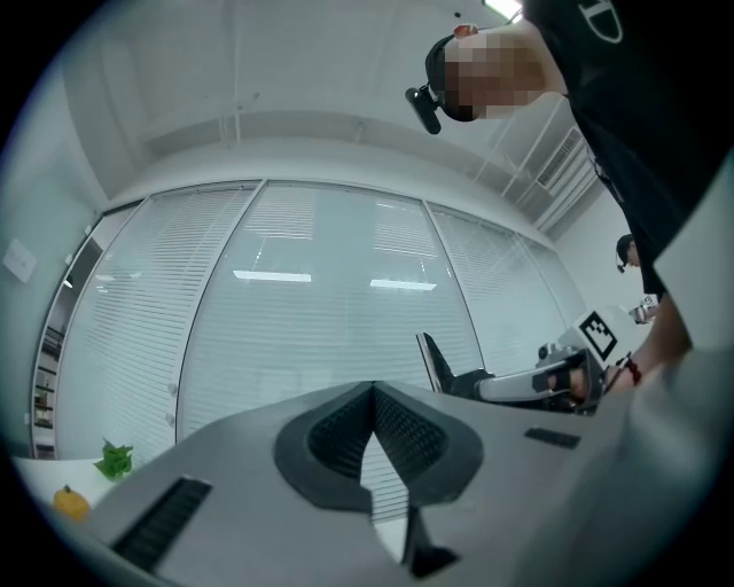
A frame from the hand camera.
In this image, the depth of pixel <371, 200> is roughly 1.054 m.
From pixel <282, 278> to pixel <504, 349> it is 1.044 m.
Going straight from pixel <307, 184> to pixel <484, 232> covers 1.394 m.
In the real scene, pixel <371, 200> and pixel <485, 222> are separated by 1.050 m, point to point.
